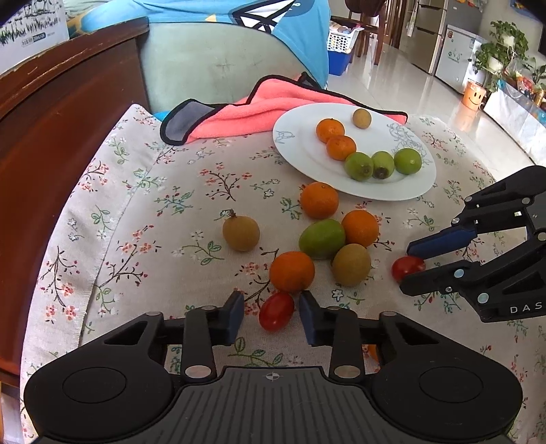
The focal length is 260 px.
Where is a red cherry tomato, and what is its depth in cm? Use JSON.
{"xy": [275, 312], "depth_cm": 15.2}
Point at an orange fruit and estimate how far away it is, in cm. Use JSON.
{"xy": [319, 199], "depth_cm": 20.3}
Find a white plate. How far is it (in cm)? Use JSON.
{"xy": [298, 144], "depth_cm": 27.7}
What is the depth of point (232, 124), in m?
0.298
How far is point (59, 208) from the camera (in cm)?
17.8
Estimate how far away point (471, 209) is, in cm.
16.3
